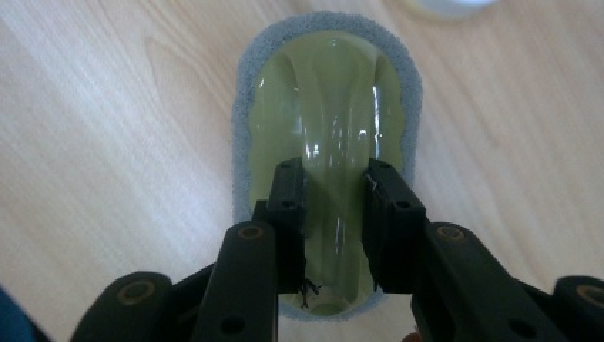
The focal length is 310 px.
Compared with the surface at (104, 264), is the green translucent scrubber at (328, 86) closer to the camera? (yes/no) Yes.
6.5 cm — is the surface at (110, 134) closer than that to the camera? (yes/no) No.
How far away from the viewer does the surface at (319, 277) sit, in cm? 9.9 cm.
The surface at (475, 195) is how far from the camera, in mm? 180 mm.
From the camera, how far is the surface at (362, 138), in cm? 9.5 cm.
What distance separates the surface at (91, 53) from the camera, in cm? 14.2 cm.
